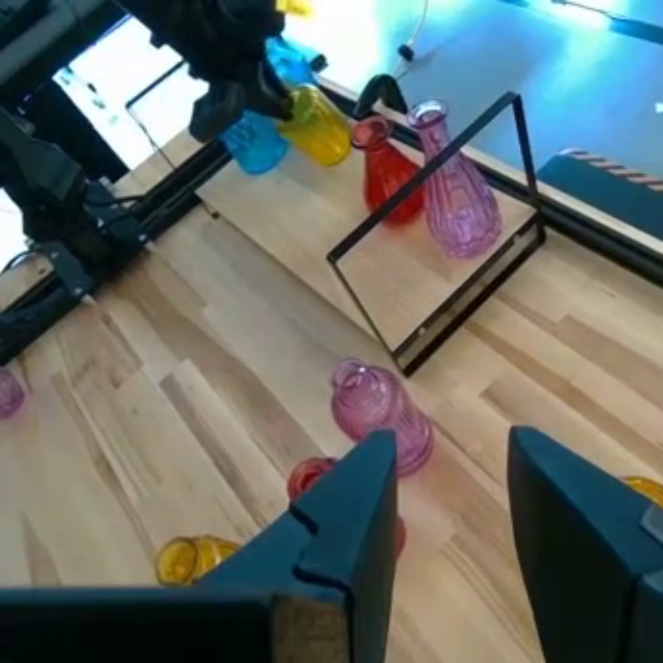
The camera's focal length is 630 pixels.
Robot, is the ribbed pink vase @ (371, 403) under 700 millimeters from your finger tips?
yep
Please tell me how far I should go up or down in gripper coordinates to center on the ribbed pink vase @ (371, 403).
down 152 millimeters
